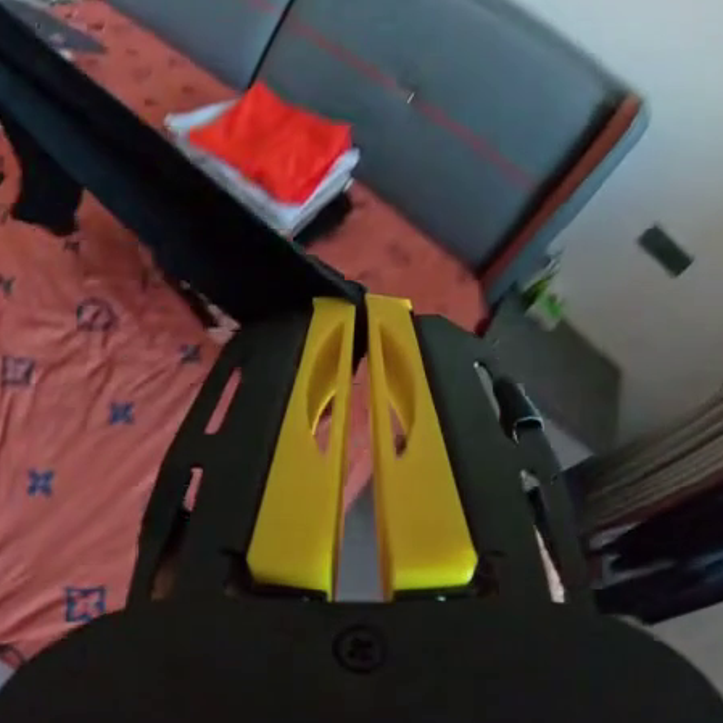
Measured from the camera, the point at (474, 643) is 5 centimeters away.
The camera is separated from the point at (237, 630) by 5 centimeters.
The camera sees the point at (467, 643) at a depth of 5 centimeters.
From the lens, the point at (456, 657) is about 5 centimeters away.
